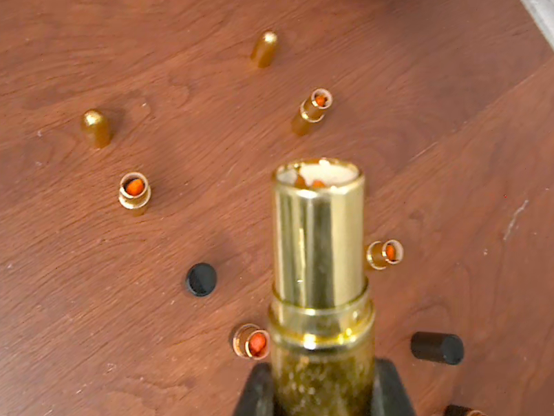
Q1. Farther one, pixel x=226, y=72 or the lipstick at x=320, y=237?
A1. My answer is pixel x=226, y=72.

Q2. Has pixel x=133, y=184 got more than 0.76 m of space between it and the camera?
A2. no

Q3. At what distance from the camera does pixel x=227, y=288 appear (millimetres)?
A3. The camera is 366 mm from pixel x=227, y=288.

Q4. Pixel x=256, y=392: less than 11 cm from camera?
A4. yes

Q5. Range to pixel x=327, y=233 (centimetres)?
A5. 7.6 cm or so.

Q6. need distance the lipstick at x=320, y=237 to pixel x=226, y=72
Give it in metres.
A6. 0.341 m

